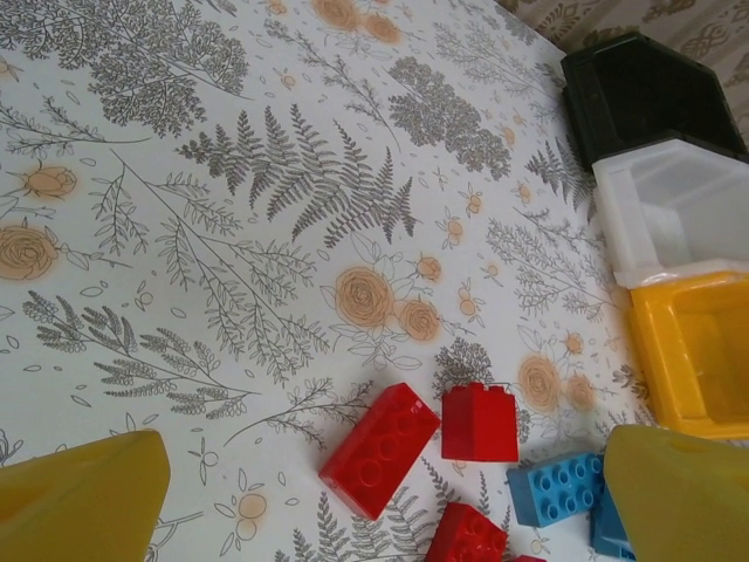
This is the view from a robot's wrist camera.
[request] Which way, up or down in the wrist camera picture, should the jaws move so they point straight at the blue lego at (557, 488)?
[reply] Camera frame says down.
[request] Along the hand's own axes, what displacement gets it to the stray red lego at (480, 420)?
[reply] It's 5.5 cm right, 11.1 cm down and 12.8 cm forward.
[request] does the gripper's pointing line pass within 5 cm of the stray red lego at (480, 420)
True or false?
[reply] false
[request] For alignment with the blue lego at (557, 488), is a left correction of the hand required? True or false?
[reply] false
